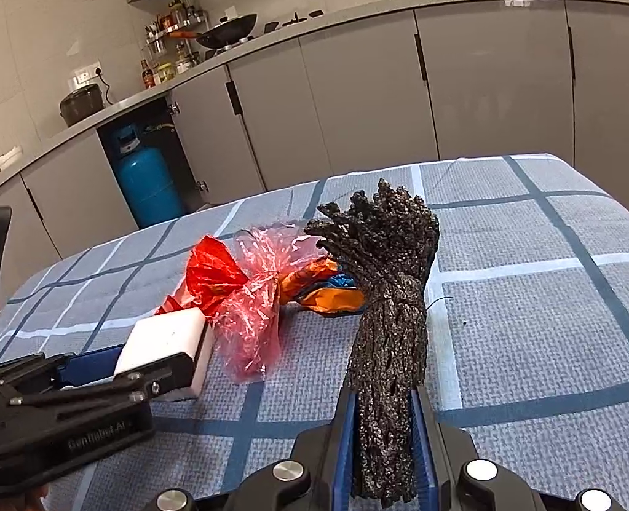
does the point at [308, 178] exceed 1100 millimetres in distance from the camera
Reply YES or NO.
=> YES
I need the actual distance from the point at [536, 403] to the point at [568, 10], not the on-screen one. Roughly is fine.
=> 1008 millimetres
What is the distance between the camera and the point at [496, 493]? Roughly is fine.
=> About 58 millimetres from the camera.
